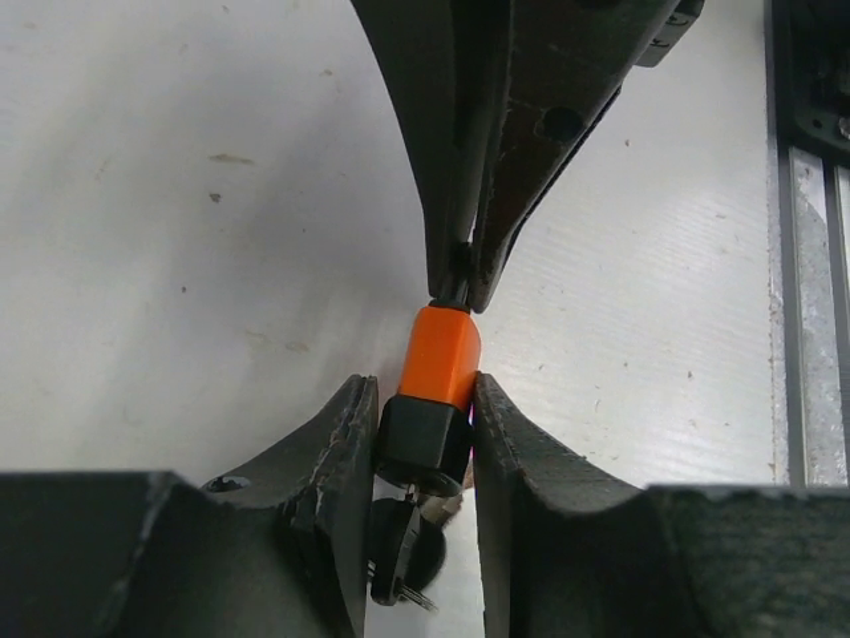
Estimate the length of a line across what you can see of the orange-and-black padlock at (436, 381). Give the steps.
Actual size ≈ 4.6 cm
Edge pixels: (415, 485), (453, 304)
Size in pixels = √((453 - 415)² + (485 - 304)²) = 185 px
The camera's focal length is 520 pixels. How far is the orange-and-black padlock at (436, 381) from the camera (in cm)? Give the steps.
Distance = focal length × actual size / size in pixels = 520 × 4.6 / 185 = 12.9 cm
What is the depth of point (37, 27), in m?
0.182
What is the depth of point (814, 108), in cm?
27.8
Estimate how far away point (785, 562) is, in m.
0.030
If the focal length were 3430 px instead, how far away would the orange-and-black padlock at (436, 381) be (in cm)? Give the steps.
Distance = focal length × actual size / size in pixels = 3430 × 4.6 / 185 = 85.3 cm
